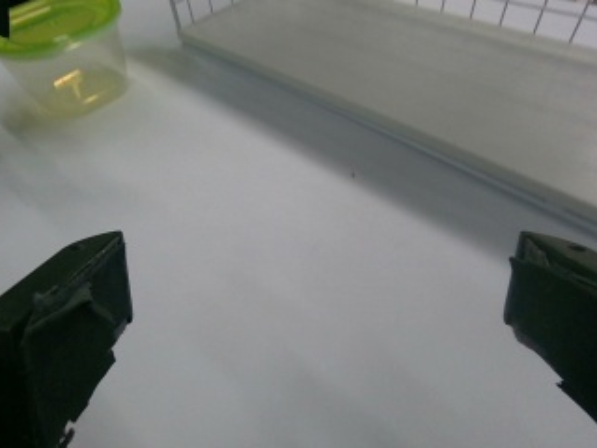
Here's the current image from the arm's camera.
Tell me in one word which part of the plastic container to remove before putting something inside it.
Lid
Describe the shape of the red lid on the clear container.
The lid on the clear container is green, not red, and it looks rounded.
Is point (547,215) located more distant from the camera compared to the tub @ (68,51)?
No.
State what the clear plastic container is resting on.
The white surface
